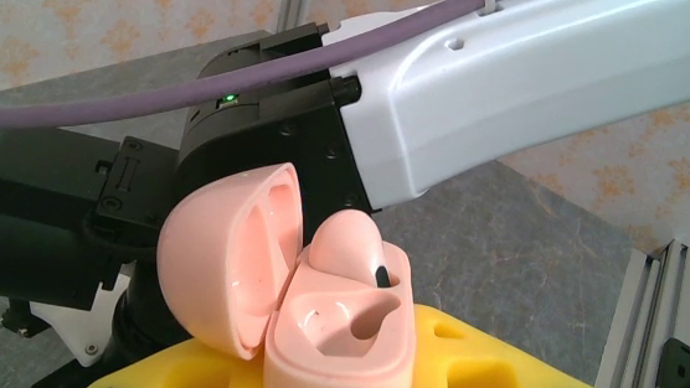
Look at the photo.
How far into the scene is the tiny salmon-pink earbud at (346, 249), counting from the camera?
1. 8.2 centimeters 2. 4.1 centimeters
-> 1
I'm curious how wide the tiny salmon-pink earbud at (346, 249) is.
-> 1.2 centimeters.
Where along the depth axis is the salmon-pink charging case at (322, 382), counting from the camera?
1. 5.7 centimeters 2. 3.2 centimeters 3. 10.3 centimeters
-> 1
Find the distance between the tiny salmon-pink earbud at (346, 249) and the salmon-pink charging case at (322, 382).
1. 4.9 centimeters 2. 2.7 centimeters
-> 2
